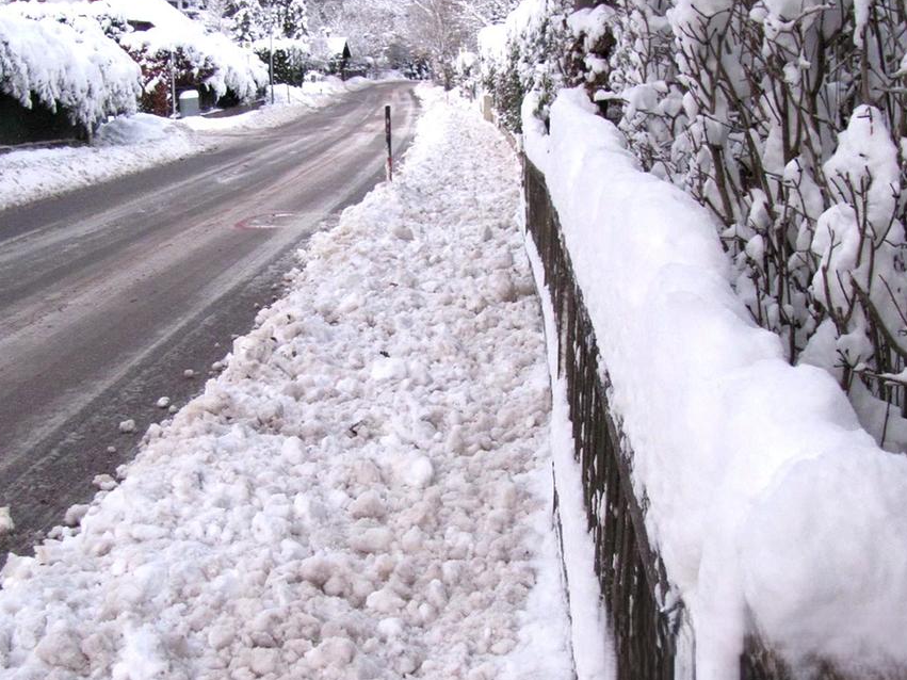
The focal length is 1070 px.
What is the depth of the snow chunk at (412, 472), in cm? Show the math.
Edges: (390, 470), (435, 470)
Physical span ≈ 19.7 cm
Span in pixels = 435 - 390 = 45 px
Depth = focal length * physical span / span in pixels = 1070 * 19.7 / 45 = 468.4 cm
